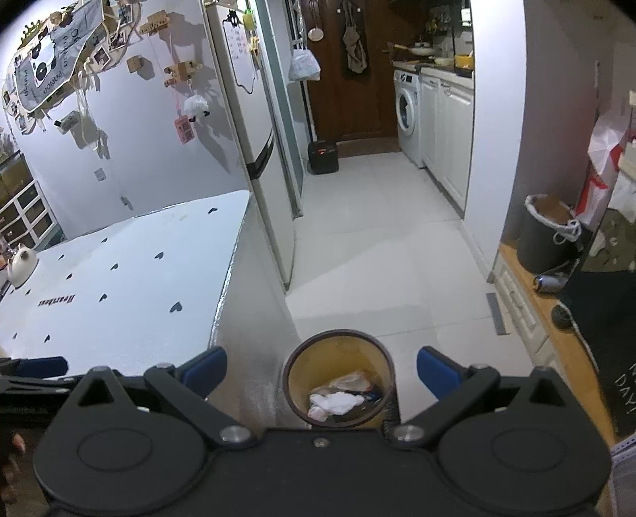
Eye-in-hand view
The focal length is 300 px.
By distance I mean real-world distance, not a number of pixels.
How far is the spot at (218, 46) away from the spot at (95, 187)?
In the real scene, the spot at (218, 46) and the spot at (95, 187) are separated by 82.8 cm, point to point.
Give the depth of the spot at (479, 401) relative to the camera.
The depth of the spot at (479, 401) is 6.9 cm.
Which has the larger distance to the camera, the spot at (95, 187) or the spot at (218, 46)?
Checking the spot at (95, 187) against the spot at (218, 46), the farther from the camera turns out to be the spot at (95, 187).
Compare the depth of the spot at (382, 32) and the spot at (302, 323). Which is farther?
Comparing the spot at (302, 323) and the spot at (382, 32), the more distant object is the spot at (382, 32).
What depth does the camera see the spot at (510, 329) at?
Measured from the camera, the spot at (510, 329) is 114.2 cm away.
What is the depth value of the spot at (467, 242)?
Seen from the camera, the spot at (467, 242) lies at a depth of 157.6 cm.
